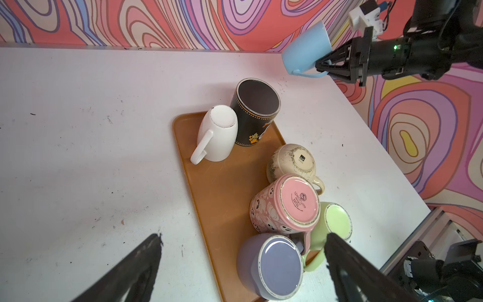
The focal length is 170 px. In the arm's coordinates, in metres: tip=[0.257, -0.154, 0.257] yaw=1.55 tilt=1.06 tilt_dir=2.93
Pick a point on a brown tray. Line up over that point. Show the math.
Brown tray: pixel (225, 184)
Spot straight below the gripper: (196, 258)
Error right in the picture ≈ 0.043 m
Error up in the picture ≈ 0.128 m
Picture right, in the arm's axes = (cos(yaw), sin(yaw)) = (cos(1.55), sin(1.55)) = (0.021, 1.000)
Picture up, in the arm's axes = (-sin(yaw), cos(yaw)) = (-1.000, 0.021)
Move = error right × picture right + error up × picture up = 0.043 × (0.021, 1.000) + 0.128 × (-1.000, 0.021) = (-0.127, 0.046) m
Goal = tip + move = (0.257, -0.154) + (-0.127, 0.046) = (0.130, -0.108) m
Distance to move = √((-0.127)² + 0.046²) = 0.135 m
Already lined up (within 0.02 m)? 0.135 ≥ 0.02, so no
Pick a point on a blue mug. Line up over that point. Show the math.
Blue mug: pixel (311, 46)
Spot straight below the gripper: (196, 258)
Error right in the picture ≈ 0.176 m
Error up in the picture ≈ 0.367 m
Picture right, in the arm's axes = (cos(yaw), sin(yaw)) = (cos(1.55), sin(1.55)) = (0.021, 1.000)
Picture up, in the arm's axes = (-sin(yaw), cos(yaw)) = (-1.000, 0.021)
Move = error right × picture right + error up × picture up = 0.176 × (0.021, 1.000) + 0.367 × (-1.000, 0.021) = (-0.363, 0.184) m
Goal = tip + move = (0.257, -0.154) + (-0.363, 0.184) = (-0.106, 0.030) m
Distance to move = √((-0.363)² + 0.184²) = 0.407 m
Already lined up (within 0.02 m)? 0.407 ≥ 0.02, so no
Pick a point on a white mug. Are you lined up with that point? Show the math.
White mug: pixel (218, 128)
Spot straight below the gripper: (196, 258)
Error right in the picture ≈ 0.004 m
Error up in the picture ≈ 0.183 m
Picture right, in the arm's axes = (cos(yaw), sin(yaw)) = (cos(1.55), sin(1.55)) = (0.021, 1.000)
Picture up, in the arm's axes = (-sin(yaw), cos(yaw)) = (-1.000, 0.021)
Move = error right × picture right + error up × picture up = 0.004 × (0.021, 1.000) + 0.183 × (-1.000, 0.021) = (-0.183, 0.008) m
Goal = tip + move = (0.257, -0.154) + (-0.183, 0.008) = (0.074, -0.146) m
Distance to move = √((-0.183)² + 0.008²) = 0.183 m
Lined up (within 0.02 m)? 0.183 ≥ 0.02, so no
